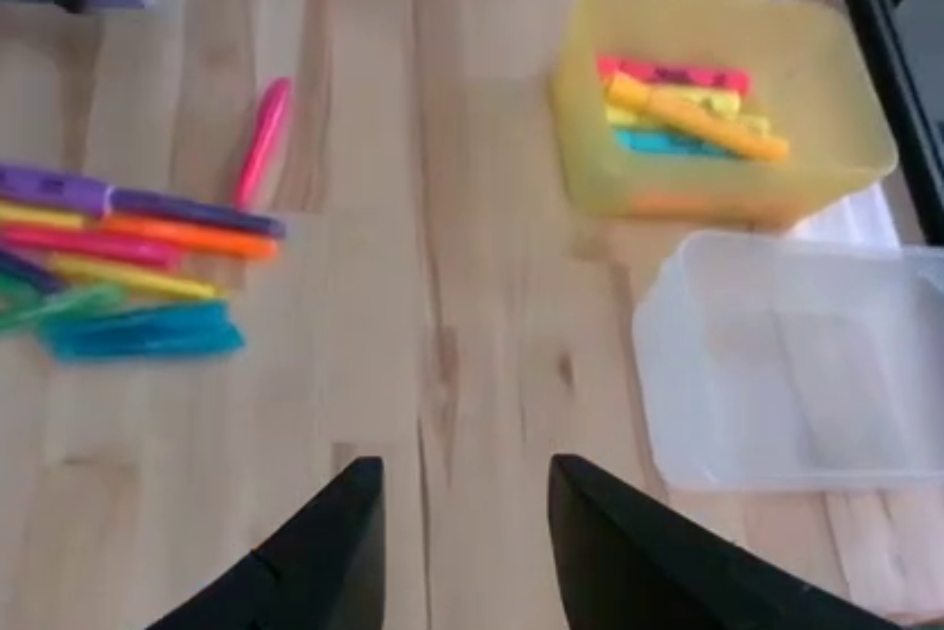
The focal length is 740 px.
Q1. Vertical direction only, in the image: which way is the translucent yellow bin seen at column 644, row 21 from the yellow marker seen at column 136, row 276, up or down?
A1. up

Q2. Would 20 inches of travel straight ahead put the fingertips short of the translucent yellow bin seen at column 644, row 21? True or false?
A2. false

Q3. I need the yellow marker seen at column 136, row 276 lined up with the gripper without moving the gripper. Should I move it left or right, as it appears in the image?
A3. right

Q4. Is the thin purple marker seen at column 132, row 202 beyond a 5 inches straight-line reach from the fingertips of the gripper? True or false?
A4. true

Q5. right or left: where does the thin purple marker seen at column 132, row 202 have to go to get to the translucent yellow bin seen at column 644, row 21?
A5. right

